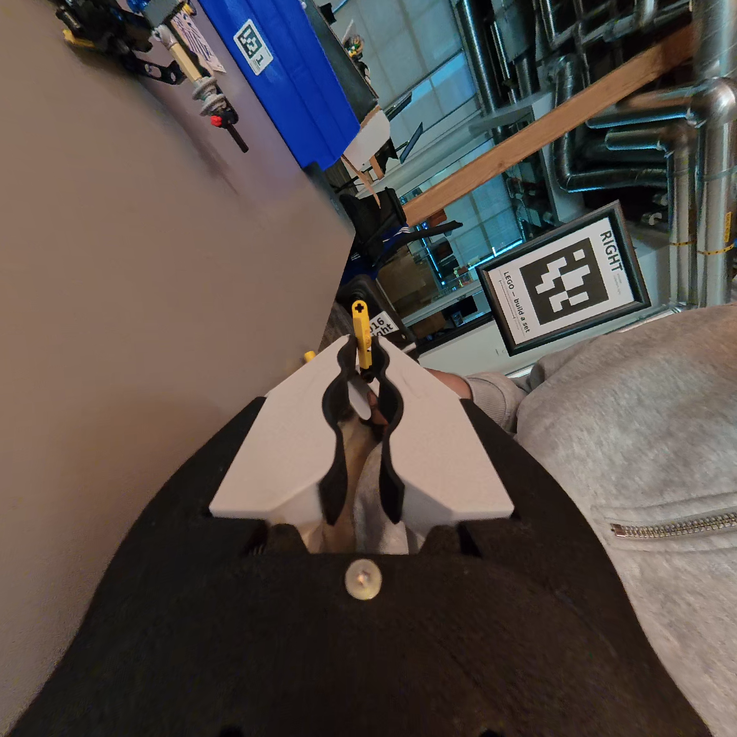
Prompt: The surface at column 93, row 678 further away than the surface at column 550, row 157?
Response: no

Prompt: How far away from the viewer does the surface at column 143, row 496 sit (centimeters)? Digits only.
Response: 10.1

Prompt: Find the distance between the surface at column 696, row 208 and the camera. In centimeters, please. Digits only.
Response: 214.0

Prompt: Which is closer: the surface at column 662, row 304, the surface at column 423, row 516?
Response: surface at column 423, row 516

Prompt: Say the depth of the surface at column 287, row 301. In centimeters, please. Digits only.
Response: 24.8

Prompt: Quick check: how far is the surface at column 696, row 208 from the surface at column 423, row 516 (centimeters)? Digits only.
Response: 326.7

Prompt: What distance separates the surface at column 550, row 157 from the surface at column 287, row 301 (centimeters)? Digits only.
Response: 456.7

